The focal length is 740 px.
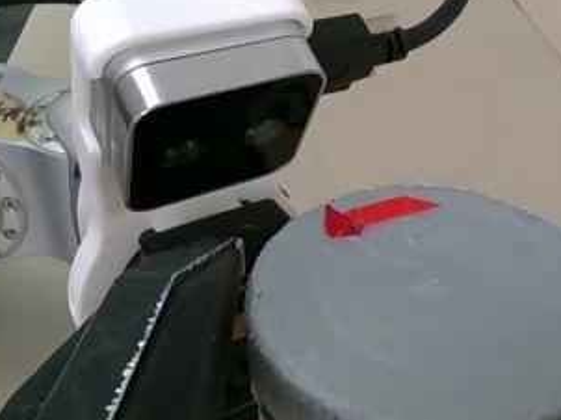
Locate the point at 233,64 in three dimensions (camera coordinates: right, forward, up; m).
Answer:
(-0.009, 0.139, 0.028)

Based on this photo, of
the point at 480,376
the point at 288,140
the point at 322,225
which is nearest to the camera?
the point at 480,376

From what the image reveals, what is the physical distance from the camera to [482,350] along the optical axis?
0.08 meters

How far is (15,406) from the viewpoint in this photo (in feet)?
0.22

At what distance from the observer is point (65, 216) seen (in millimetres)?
241

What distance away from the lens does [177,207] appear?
0.565 feet

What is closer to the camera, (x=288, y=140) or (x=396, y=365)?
(x=396, y=365)

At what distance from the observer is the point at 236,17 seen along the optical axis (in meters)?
0.14

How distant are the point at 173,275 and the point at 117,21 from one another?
70mm

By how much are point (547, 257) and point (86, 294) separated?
109mm

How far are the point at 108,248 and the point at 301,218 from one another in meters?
0.07

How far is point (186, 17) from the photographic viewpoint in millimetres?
136

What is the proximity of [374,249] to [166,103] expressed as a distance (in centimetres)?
5.3

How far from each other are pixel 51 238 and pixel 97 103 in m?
0.12

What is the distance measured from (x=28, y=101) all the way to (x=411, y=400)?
20.5 cm

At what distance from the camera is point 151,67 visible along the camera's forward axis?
0.14m

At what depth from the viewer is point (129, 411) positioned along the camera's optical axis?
6.5 cm

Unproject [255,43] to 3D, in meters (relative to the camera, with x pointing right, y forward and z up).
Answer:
(-0.005, 0.141, 0.032)

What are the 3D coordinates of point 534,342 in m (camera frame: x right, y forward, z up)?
(0.030, 0.084, -0.016)

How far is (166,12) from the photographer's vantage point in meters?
0.14

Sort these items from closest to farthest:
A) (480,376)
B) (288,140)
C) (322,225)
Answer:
(480,376) < (322,225) < (288,140)

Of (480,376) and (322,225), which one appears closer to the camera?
(480,376)

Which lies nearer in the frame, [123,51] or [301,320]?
[301,320]
